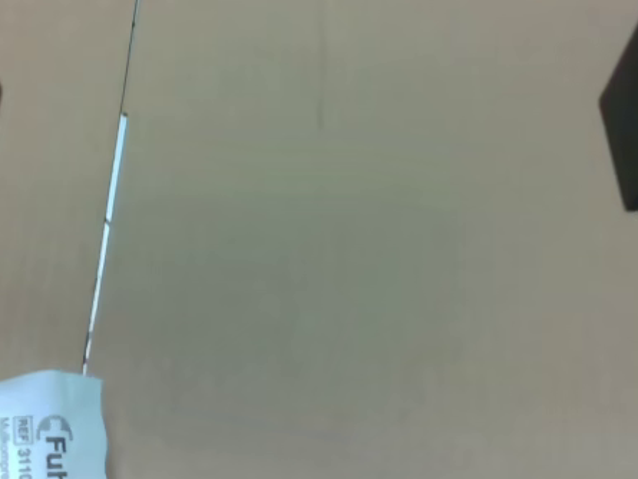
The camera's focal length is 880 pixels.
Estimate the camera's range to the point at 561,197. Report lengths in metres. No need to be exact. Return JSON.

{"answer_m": 0.33}

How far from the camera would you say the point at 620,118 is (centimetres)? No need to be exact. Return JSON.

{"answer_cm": 12}

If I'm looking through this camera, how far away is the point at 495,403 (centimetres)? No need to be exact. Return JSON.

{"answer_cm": 29}

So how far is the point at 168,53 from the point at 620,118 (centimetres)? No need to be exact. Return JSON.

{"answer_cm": 24}

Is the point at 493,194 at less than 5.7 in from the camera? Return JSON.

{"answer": false}

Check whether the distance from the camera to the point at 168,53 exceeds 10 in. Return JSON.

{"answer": true}

